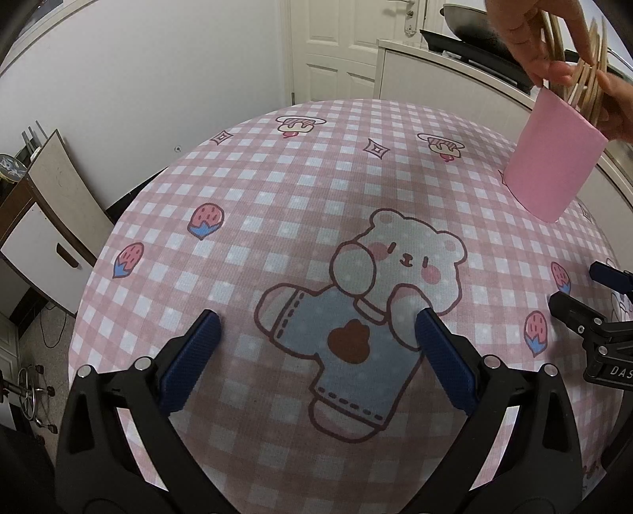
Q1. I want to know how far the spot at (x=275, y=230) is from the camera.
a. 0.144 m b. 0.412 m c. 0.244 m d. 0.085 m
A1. a.

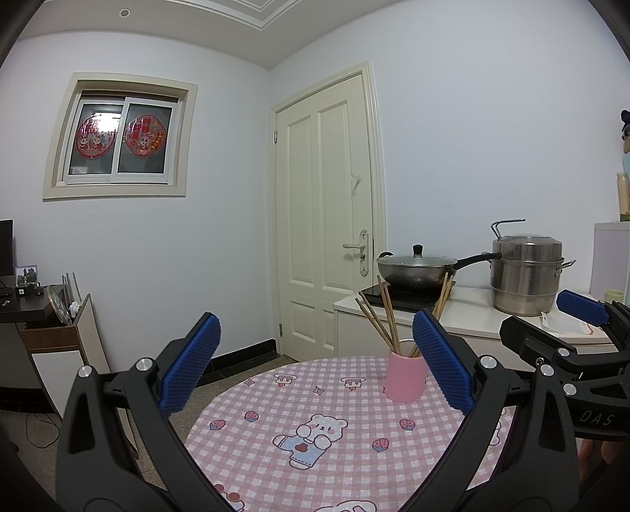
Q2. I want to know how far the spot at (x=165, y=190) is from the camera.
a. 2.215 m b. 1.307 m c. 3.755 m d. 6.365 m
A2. b.

